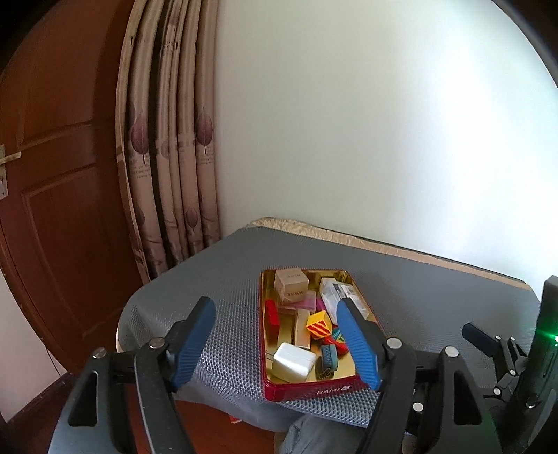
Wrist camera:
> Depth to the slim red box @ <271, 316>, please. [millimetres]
331 mm.
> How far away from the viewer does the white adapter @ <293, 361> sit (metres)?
0.234 m.
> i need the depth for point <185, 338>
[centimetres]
8.0 cm.
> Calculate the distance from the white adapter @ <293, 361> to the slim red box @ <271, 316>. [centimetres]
10.5 cm.
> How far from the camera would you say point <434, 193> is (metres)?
0.543 m.
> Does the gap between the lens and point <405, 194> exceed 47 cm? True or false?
True.
